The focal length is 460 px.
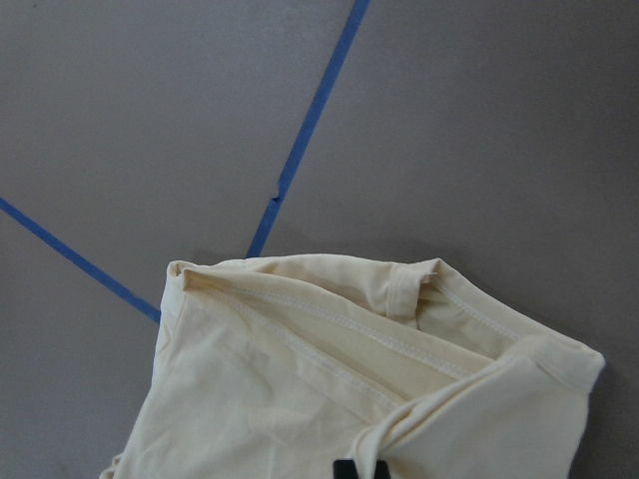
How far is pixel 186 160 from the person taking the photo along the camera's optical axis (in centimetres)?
35.8

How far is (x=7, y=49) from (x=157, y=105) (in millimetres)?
208

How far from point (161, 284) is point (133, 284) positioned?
0.03m

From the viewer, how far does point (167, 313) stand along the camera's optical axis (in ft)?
1.03

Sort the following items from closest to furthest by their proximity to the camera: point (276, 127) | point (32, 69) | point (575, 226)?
point (575, 226) → point (276, 127) → point (32, 69)

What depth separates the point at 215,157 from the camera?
347 mm

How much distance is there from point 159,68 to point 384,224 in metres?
0.23

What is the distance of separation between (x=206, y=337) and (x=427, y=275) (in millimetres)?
148

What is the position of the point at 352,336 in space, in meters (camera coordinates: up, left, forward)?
(-0.057, -0.019, 0.266)

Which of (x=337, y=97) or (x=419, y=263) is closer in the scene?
(x=419, y=263)

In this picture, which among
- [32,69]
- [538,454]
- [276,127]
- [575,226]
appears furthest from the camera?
[32,69]

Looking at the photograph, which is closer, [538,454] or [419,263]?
[538,454]

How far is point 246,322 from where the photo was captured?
29.2cm

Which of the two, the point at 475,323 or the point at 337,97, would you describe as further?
the point at 337,97

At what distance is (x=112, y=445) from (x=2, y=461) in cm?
15.2

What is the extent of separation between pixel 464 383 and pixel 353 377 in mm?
74

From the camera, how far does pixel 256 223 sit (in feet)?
1.09

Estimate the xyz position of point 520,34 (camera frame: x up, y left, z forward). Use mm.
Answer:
(117, -115, 265)

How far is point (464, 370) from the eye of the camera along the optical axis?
0.24 meters

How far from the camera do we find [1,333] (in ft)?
1.45

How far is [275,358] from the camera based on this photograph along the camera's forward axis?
0.933ft

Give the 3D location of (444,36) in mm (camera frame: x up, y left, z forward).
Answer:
(123, -76, 282)

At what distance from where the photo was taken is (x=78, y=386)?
1.309ft
